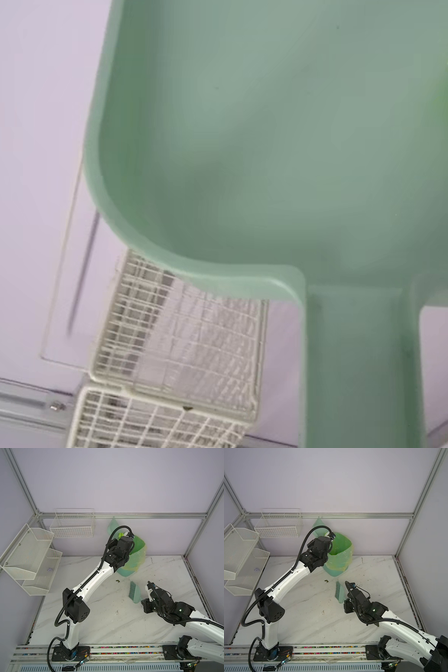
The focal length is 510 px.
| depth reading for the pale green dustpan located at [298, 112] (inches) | 6.5 |
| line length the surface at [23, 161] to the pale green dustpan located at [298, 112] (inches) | 11.1 |
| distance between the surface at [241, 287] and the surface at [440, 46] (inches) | 4.2 |
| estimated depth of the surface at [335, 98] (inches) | 6.5 |
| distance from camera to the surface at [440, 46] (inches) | 6.4 |
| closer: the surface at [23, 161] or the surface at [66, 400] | surface at [23, 161] |
